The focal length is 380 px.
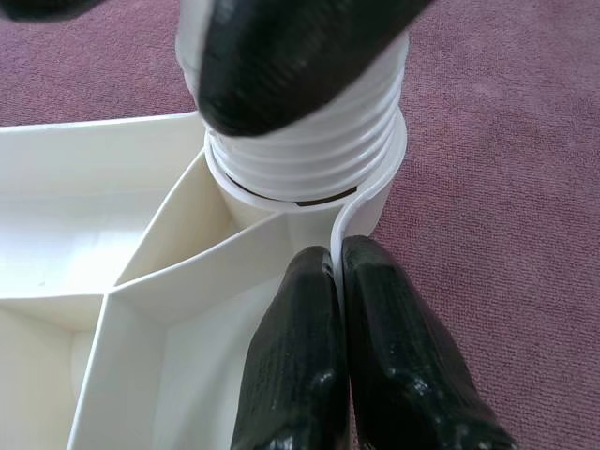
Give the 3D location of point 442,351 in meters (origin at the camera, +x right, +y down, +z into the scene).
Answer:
(0.020, 0.019, 0.057)

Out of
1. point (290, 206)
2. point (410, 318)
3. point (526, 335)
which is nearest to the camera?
point (410, 318)

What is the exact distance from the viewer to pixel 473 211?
0.17m

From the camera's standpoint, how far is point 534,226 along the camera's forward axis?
0.533 ft

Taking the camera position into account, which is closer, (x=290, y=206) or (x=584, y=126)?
(x=290, y=206)

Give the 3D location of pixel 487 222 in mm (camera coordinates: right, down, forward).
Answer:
(79, 0, 166)

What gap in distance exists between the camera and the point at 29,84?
0.23 metres

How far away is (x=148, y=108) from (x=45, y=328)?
0.11 meters

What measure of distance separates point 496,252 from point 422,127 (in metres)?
0.08

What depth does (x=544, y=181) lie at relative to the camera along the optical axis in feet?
0.57

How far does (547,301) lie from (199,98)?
5.80 inches

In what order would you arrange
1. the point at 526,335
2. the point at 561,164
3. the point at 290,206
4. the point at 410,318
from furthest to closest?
the point at 561,164 > the point at 526,335 > the point at 290,206 > the point at 410,318

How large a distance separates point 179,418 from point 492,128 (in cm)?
19.3

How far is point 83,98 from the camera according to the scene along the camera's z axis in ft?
0.71

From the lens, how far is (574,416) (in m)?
0.13

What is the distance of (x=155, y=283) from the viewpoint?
0.13m

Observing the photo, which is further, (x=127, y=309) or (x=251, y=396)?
(x=127, y=309)

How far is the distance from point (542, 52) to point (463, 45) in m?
0.04

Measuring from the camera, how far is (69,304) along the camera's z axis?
142 mm

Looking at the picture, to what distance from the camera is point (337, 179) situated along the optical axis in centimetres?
10.0

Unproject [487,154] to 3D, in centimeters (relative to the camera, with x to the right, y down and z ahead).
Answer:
(8.9, -3.3, 18.5)

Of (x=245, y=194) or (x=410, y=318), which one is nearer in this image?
(x=410, y=318)

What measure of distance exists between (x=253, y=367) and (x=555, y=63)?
23.4 cm
